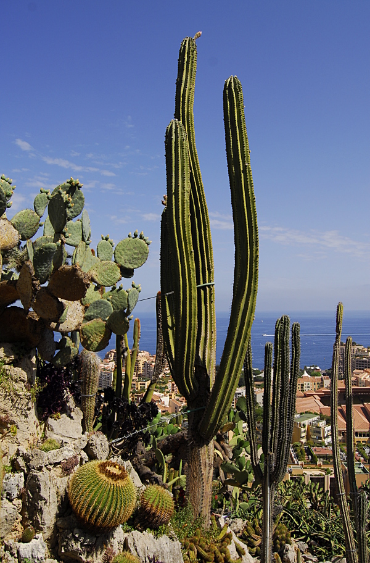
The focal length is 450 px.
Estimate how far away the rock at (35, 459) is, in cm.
412.1
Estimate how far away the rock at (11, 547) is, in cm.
380.5
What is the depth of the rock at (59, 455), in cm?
428.5
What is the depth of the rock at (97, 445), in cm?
466.8
